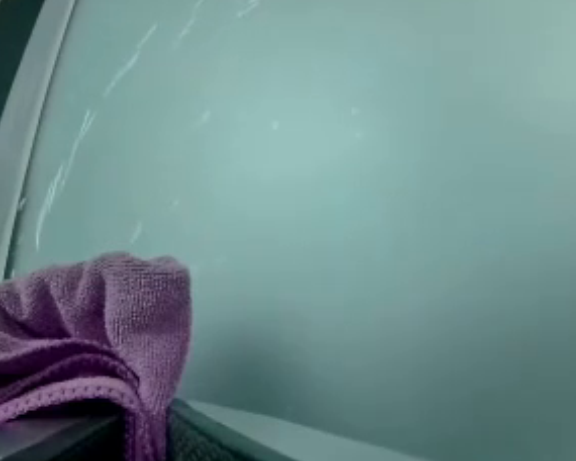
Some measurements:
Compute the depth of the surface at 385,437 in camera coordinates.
approximately 3.4 inches
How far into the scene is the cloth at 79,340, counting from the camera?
approximately 3.1 inches
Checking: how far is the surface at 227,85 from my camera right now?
approximately 6.1 inches
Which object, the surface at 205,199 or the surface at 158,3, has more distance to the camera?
the surface at 158,3
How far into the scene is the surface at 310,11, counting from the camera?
approximately 5.7 inches
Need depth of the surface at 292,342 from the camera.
approximately 4.2 inches
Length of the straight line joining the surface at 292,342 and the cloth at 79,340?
approximately 2.9 inches
